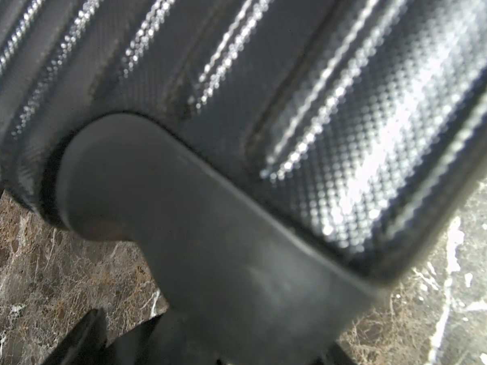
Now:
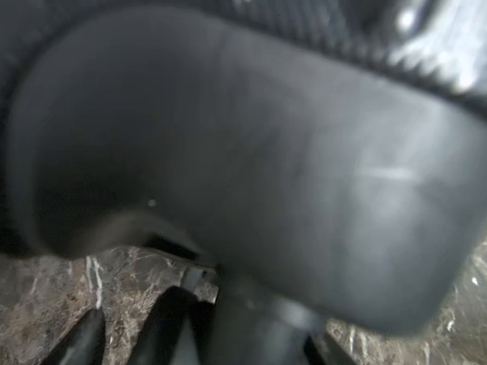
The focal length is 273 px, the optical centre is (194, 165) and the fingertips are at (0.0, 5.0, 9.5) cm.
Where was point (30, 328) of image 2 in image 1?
[105, 285]
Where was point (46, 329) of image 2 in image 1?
[117, 290]
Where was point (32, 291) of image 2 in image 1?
[112, 255]
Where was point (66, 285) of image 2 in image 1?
[138, 258]
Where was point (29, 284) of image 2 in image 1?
[111, 249]
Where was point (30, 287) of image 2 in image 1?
[111, 251]
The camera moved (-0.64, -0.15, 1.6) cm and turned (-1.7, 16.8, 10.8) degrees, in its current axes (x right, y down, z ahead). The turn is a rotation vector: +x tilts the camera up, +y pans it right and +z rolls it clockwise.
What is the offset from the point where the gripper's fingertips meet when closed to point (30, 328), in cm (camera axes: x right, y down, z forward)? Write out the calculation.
In image 1: (105, 285)
Lens distortion: small, but non-square pixels can throw off triangulation
Depth ≈ 27.1 cm
Right of the camera ≈ -16.3 cm
Down from the camera ≈ 15.2 cm
Offset = (right, down, depth) − fingertips = (-16.3, 15.2, 27.1) − (0.0, 5.0, 9.5) = (-16.3, 10.2, 17.6) cm
Between the fingers? no
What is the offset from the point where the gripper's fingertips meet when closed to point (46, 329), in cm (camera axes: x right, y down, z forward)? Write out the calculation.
In image 1: (117, 290)
Lens distortion: small, but non-square pixels can throw off triangulation
Depth ≈ 26.8 cm
Right of the camera ≈ -14.5 cm
Down from the camera ≈ 15.1 cm
Offset = (right, down, depth) − fingertips = (-14.5, 15.1, 26.8) − (0.0, 5.0, 9.5) = (-14.5, 10.1, 17.3) cm
Between the fingers? no
